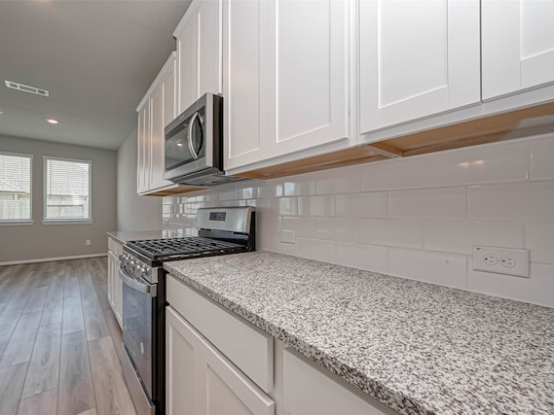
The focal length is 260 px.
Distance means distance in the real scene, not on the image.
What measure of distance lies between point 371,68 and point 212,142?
0.86 metres

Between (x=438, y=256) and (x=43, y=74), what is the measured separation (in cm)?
388

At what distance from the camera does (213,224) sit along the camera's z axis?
73.7 inches

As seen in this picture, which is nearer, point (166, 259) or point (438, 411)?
point (438, 411)

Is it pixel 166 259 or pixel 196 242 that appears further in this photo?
pixel 196 242

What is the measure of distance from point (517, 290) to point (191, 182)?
5.67 feet

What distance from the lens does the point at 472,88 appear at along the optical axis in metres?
0.59

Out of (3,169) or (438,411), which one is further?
(3,169)

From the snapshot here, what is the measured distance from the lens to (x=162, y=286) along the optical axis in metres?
1.22

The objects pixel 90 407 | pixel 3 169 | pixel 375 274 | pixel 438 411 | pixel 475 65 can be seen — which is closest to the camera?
pixel 438 411

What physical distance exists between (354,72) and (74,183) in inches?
275

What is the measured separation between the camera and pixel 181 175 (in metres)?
1.67

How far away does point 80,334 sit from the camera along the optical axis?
2416 millimetres

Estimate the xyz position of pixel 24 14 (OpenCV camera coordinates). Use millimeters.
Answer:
(-1882, -1442, 1905)

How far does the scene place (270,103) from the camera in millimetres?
1084

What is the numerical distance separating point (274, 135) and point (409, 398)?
2.99ft

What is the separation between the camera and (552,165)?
72cm

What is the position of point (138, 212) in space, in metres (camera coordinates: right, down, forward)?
(-2.52, 0.09, 4.73)

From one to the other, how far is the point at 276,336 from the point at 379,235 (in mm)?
652

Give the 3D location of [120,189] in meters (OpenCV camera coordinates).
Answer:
(-3.66, -0.43, 6.03)

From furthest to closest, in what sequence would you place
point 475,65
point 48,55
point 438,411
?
point 48,55 > point 475,65 > point 438,411

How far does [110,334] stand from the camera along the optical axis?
95.3 inches

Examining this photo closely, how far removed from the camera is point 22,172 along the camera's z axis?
517 cm
